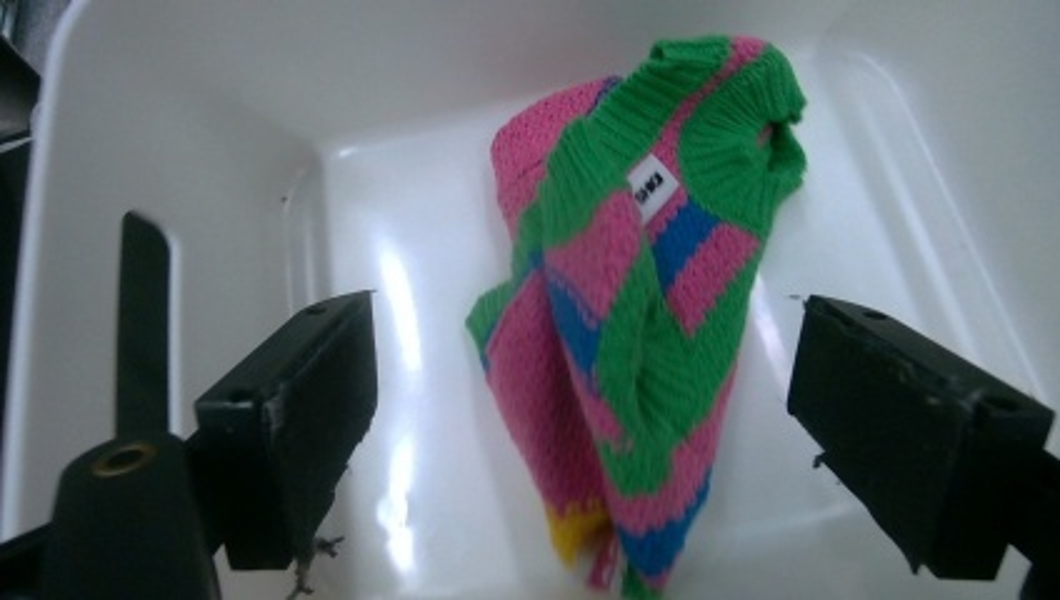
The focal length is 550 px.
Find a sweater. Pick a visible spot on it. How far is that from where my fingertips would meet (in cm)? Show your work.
Where the fingertips would meet: pixel (572, 331), depth ≈ 11.2 cm
Sweater: pixel (631, 311), depth ≈ 14.3 cm
Forward = object depth - fingertip depth = 14.3 - 11.2 = 3.1 cm
Right of the fingertips ≈ 1.8 cm
Down from the fingertips ≈ -0.3 cm
Total distance = sqrt(forward^2 + right^2 + down^2) = sqrt(3.1^2 + 1.8^2 + (-0.3)^2) = 3.6 cm
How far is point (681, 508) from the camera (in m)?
0.147
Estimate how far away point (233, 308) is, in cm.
18.2
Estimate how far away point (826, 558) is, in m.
0.173
